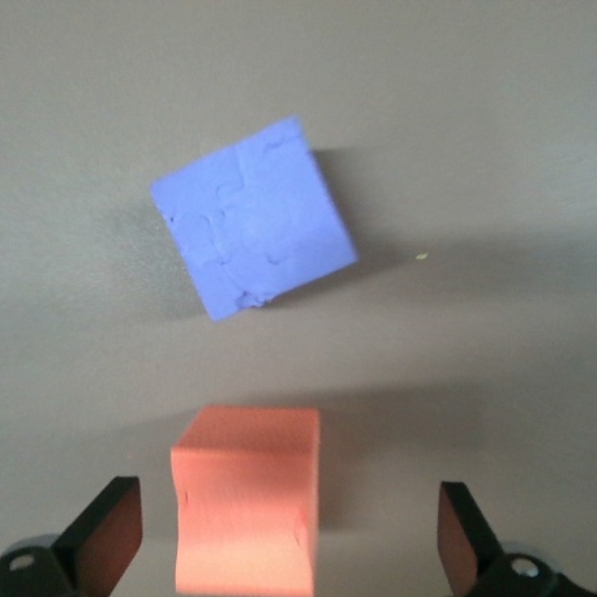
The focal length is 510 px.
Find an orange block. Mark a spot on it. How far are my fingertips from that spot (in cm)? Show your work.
Where the fingertips would meet: at (290, 509), depth ~ 16.4 cm
Orange block: at (247, 509), depth ~ 19.8 cm
Forward = object depth - fingertip depth = 19.8 - 16.4 = 3.4 cm
Right of the fingertips ~ -1.9 cm
Down from the fingertips ~ 1.3 cm
Straight-line distance = sqrt(forward**2 + right**2 + down**2) = sqrt(3.4**2 + (-1.9)**2 + 1.3**2) = 4.1 cm
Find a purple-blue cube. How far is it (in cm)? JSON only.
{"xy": [254, 219], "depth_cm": 18.9}
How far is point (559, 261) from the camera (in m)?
0.248
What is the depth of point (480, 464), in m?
0.263
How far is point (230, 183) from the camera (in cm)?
18.7
